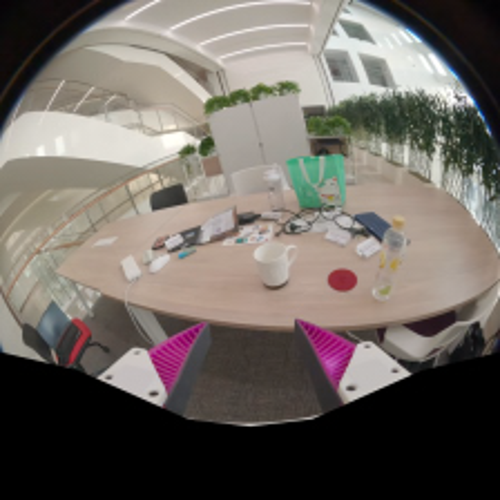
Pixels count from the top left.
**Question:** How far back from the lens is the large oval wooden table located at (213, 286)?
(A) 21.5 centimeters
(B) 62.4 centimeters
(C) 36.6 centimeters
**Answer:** (B) 62.4 centimeters

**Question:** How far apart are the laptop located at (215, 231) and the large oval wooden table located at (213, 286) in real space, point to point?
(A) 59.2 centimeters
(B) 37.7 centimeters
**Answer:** (B) 37.7 centimeters

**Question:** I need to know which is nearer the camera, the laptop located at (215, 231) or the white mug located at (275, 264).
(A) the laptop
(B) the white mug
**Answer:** (B) the white mug

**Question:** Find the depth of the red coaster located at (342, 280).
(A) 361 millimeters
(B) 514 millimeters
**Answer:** (B) 514 millimeters

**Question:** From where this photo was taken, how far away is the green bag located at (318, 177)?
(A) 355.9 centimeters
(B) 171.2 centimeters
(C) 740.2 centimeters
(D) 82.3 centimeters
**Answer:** (D) 82.3 centimeters

